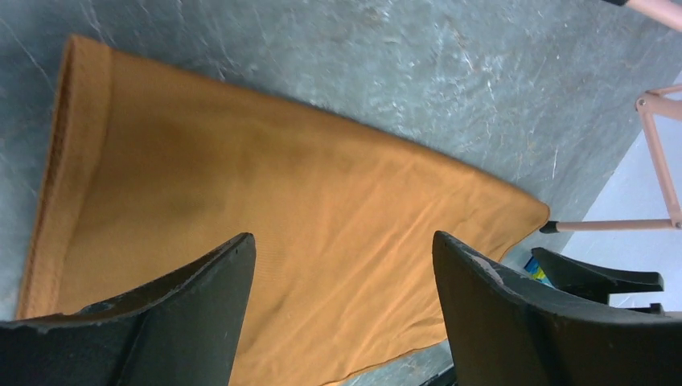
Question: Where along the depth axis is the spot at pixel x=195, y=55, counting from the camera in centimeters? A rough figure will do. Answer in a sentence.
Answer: The camera is 12 cm from the spot at pixel x=195, y=55.

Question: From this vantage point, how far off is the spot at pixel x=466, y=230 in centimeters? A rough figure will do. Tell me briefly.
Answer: Somewhere near 35 cm.

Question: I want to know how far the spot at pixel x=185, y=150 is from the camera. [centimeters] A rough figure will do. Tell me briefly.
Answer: Roughly 13 cm from the viewpoint.

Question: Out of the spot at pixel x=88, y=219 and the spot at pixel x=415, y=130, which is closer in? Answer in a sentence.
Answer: The spot at pixel x=88, y=219 is nearer.

